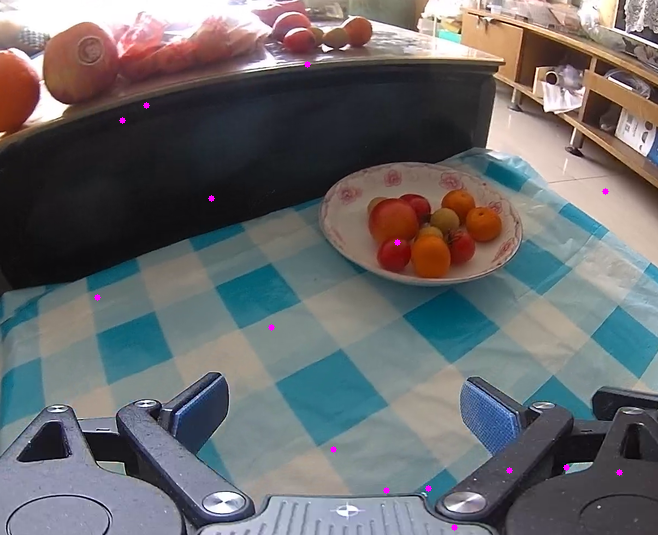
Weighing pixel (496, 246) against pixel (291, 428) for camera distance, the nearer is pixel (291, 428).
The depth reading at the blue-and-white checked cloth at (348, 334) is 301 mm.
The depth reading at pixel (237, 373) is 275 mm.
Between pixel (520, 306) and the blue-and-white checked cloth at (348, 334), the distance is 145 mm.
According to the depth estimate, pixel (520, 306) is 312 mm from the camera.
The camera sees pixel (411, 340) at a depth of 294 mm.
